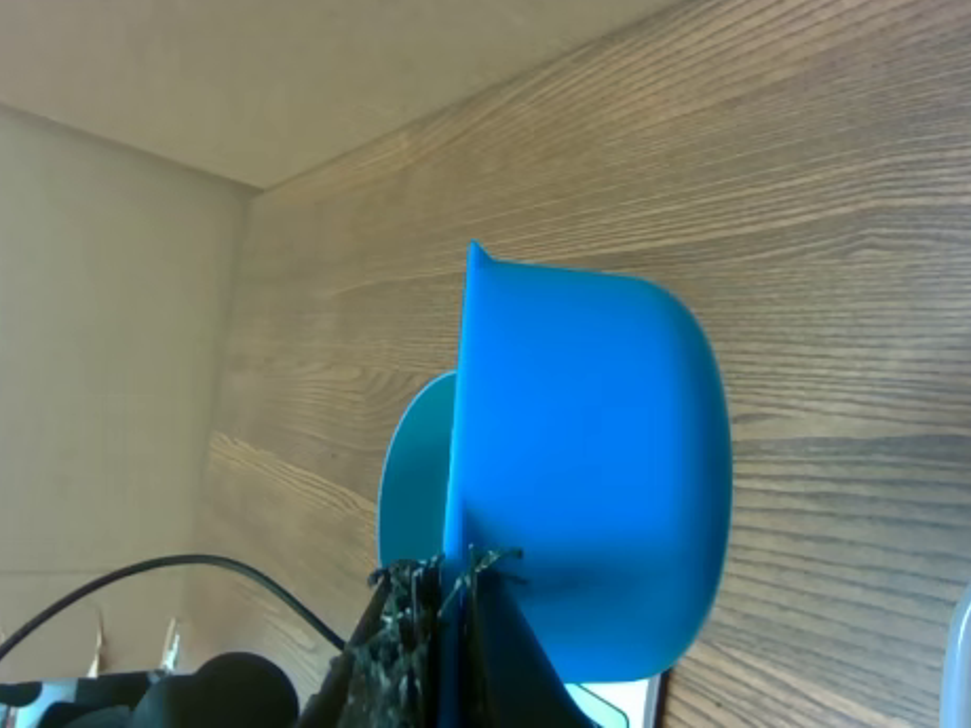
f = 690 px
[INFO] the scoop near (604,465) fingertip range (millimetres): 28
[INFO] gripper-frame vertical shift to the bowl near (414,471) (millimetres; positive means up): -185
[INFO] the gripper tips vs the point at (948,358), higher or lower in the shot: lower
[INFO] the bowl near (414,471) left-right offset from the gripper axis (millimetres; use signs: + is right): -31
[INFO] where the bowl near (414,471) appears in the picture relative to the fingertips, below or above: above
